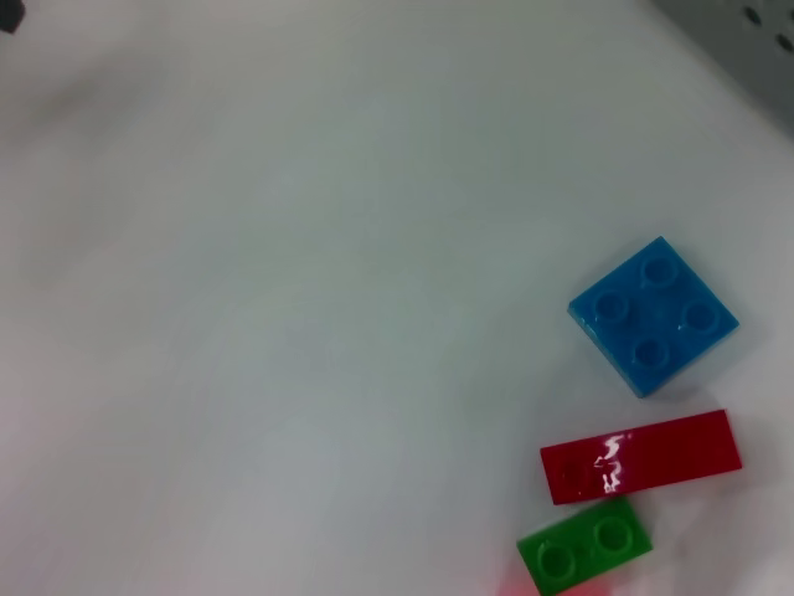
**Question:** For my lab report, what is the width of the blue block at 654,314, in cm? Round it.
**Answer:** 3 centimeters.

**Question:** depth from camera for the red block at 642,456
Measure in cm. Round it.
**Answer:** 20 centimeters.

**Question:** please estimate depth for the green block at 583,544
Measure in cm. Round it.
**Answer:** 20 centimeters.

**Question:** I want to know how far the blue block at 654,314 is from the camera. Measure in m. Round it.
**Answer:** 0.20 meters.

